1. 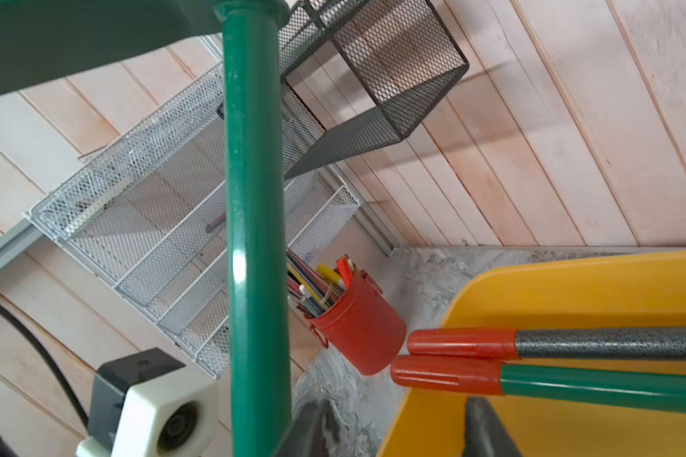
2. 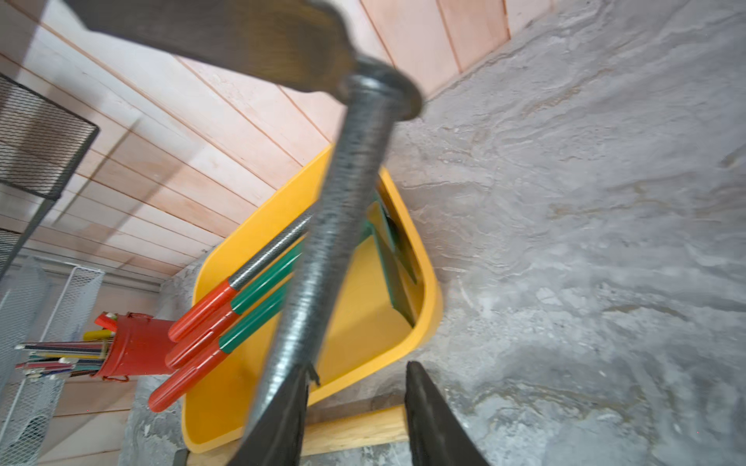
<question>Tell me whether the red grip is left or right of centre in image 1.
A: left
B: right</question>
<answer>B: right</answer>
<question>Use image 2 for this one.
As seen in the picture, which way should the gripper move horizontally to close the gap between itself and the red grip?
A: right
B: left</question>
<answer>B: left</answer>
